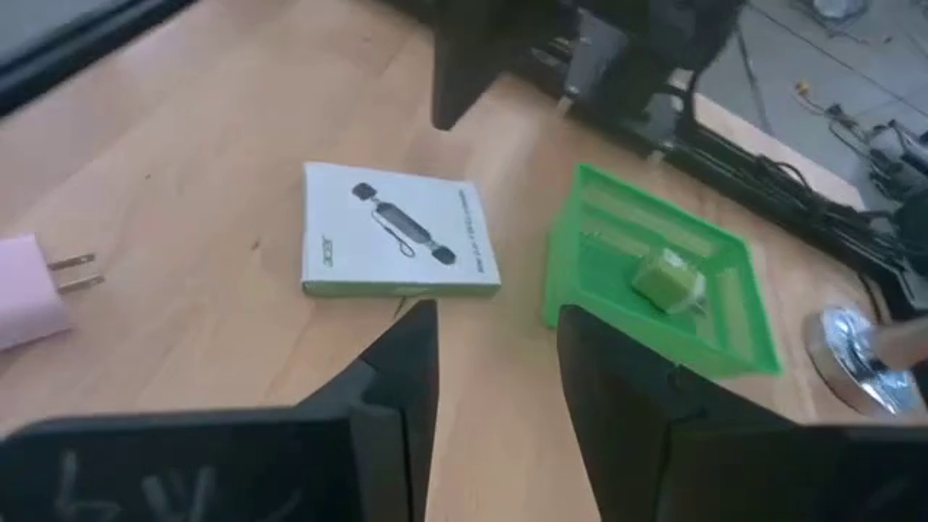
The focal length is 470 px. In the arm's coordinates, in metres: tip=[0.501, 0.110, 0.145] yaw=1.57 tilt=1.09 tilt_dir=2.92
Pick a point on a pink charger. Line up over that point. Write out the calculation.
Pink charger: pixel (34, 311)
Spot straight below the gripper: (362, 485)
Gap right in the image ≈ -0.144 m
Gap up in the image ≈ 0.045 m
Image right, in the arm's axes = (cos(yaw), sin(yaw)) = (cos(1.57), sin(1.57)) = (0.001, 1.000)
Image up, in the arm's axes = (-sin(yaw), cos(yaw)) = (-1.000, 0.001)
Move = gap right × image right + gap up × image up = -0.144 × (0.001, 1.000) + 0.045 × (-1.000, 0.001) = (-0.045, -0.144) m
New position = tip + move = (0.501, 0.110) + (-0.045, -0.144) = (0.456, -0.034) m
Distance to move = √((-0.045)² + (-0.144)²) = 0.151 m
Already lined up (within 0.02 m)? 0.151 ≥ 0.02, so no
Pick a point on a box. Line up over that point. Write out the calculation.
Box: pixel (398, 238)
Spot straight below the gripper: (362, 485)
Gap right in the image ≈ -0.002 m
Gap up in the image ≈ 0.132 m
Image right, in the arm's axes = (cos(yaw), sin(yaw)) = (cos(1.57), sin(1.57)) = (0.001, 1.000)
Image up, in the arm's axes = (-sin(yaw), cos(yaw)) = (-1.000, 0.001)
Move = gap right × image right + gap up × image up = -0.002 × (0.001, 1.000) + 0.132 × (-1.000, 0.001) = (-0.132, -0.002) m
New position = tip + move = (0.501, 0.110) + (-0.132, -0.002) = (0.369, 0.108) m
Distance to move = √((-0.132)² + (-0.002)²) = 0.132 m
Already lined up (within 0.02 m)? 0.132 ≥ 0.02, so no
